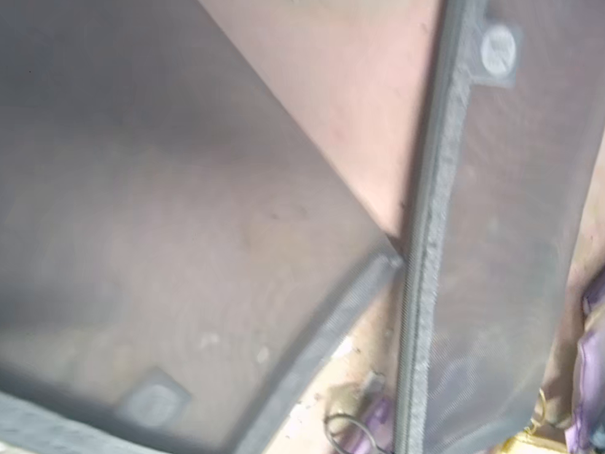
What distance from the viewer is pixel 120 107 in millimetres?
113

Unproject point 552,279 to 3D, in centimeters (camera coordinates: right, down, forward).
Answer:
(15.1, 3.0, 24.2)

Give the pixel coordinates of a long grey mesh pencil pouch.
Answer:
(518, 232)

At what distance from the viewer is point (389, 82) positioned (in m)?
0.15

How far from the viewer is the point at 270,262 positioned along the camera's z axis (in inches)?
5.78

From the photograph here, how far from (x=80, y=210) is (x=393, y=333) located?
0.14 meters

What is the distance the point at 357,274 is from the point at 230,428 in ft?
0.24

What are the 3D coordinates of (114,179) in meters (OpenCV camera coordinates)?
(-0.052, -0.012, 0.117)

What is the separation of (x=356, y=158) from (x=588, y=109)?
14.6 centimetres

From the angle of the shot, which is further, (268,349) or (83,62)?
(268,349)

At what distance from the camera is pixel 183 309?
136 mm

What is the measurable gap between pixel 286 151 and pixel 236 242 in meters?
0.03

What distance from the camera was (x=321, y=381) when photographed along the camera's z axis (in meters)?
0.17

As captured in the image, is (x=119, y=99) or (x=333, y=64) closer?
(x=119, y=99)

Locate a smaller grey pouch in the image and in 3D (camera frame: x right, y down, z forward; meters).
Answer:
[516,188], at (0.106, -0.017, 0.200)

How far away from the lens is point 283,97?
0.13 metres

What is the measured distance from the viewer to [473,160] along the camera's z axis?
7.07 inches

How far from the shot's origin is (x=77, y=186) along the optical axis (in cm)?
11.3

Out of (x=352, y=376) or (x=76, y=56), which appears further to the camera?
(x=352, y=376)
